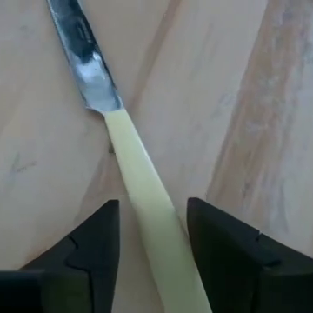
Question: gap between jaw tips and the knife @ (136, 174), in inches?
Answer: 0.7

